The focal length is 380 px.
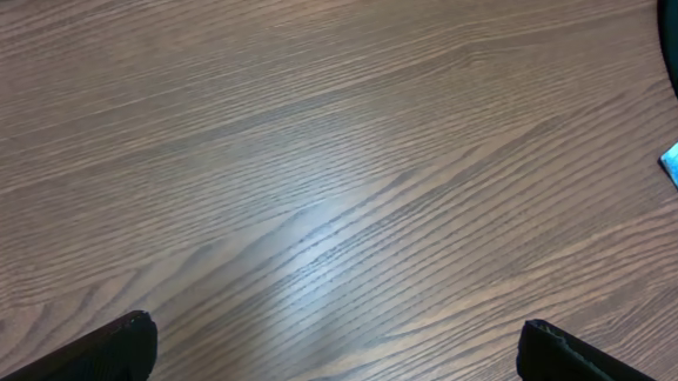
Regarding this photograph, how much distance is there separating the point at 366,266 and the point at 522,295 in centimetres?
14.3

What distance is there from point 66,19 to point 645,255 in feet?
1.872

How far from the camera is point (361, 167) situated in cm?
33.7

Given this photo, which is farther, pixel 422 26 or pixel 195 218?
pixel 422 26

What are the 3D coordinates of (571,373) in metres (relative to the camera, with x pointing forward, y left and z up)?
(0.074, -0.046, -0.036)

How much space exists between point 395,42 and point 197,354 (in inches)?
12.80

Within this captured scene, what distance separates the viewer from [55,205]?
11.34 inches

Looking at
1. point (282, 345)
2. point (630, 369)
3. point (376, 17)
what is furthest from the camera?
point (376, 17)

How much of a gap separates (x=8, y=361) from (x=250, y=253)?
0.176 metres

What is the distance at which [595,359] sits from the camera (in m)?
0.070

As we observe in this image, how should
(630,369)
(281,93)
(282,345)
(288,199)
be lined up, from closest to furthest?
(630,369) < (282,345) < (288,199) < (281,93)

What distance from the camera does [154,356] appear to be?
9.6 cm

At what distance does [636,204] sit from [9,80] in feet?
1.885

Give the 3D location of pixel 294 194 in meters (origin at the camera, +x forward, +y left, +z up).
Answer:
(0.321, 0.037, -0.004)

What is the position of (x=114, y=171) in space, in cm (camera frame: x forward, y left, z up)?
(30.2, 17.8, 1.5)

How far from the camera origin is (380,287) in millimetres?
313

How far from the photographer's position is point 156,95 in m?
0.323

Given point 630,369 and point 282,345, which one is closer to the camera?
point 630,369

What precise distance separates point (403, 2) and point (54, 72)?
324 millimetres

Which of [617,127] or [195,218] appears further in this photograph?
[617,127]

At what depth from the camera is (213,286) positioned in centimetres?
29.2

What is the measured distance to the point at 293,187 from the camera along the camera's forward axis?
322 mm

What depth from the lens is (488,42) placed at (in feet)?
1.298
